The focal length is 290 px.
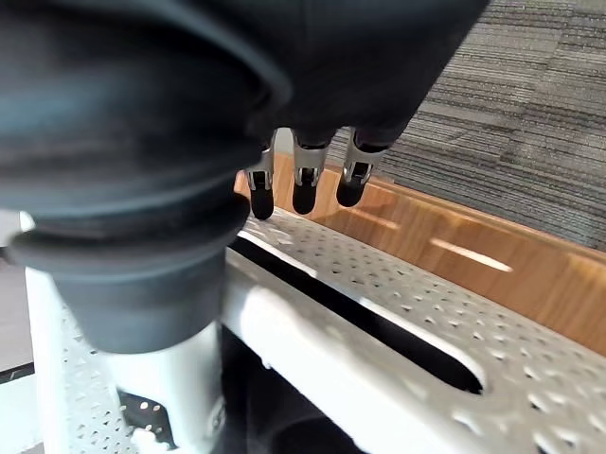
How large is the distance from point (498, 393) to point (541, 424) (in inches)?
0.45

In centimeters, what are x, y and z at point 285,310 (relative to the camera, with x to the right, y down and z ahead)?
(-0.3, 2.2, 8.8)

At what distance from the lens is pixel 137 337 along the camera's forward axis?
6.4 centimetres

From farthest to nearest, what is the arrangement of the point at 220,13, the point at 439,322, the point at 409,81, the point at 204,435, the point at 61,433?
the point at 61,433 → the point at 439,322 → the point at 204,435 → the point at 409,81 → the point at 220,13

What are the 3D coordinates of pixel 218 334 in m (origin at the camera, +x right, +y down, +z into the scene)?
(-0.022, 0.028, 0.084)

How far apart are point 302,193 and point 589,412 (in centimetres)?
15.1

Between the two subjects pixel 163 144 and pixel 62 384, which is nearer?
pixel 163 144

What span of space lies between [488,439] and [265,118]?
91 millimetres

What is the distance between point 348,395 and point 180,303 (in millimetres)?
47

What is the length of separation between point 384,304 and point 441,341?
0.026m

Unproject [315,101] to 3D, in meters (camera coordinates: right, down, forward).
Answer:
(0.005, -0.031, 0.064)

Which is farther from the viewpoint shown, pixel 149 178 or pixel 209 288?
pixel 209 288

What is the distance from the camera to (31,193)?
43mm

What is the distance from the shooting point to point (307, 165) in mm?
154

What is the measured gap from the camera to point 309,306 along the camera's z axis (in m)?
0.093

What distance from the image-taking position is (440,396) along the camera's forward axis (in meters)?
0.074

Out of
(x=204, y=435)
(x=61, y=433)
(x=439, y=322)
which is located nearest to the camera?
(x=204, y=435)

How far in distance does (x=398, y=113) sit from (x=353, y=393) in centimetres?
7.2

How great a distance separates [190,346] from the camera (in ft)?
0.240

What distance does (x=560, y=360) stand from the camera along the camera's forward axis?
0.366 feet

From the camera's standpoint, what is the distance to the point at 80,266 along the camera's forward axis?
49 millimetres

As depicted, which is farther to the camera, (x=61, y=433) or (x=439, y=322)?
(x=61, y=433)

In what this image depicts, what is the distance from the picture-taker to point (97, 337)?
64mm
